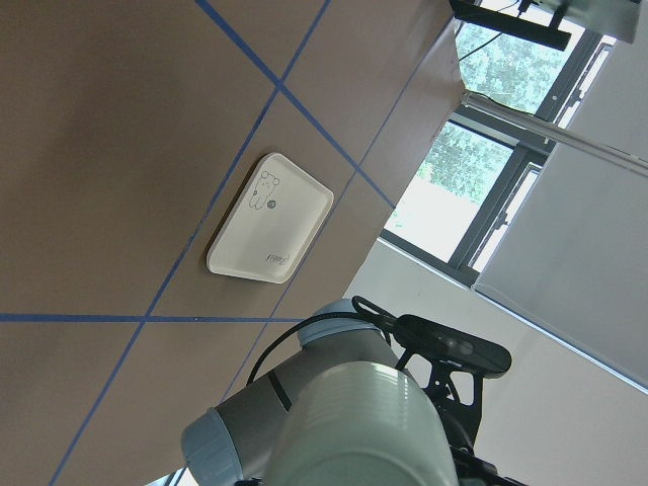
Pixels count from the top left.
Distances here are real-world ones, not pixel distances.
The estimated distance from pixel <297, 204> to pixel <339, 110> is 18.8 centimeters.
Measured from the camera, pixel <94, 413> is 71.2 centimeters away.
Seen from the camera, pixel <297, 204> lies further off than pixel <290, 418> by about 70.8 centimeters.
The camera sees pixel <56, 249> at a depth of 51.2 centimeters.
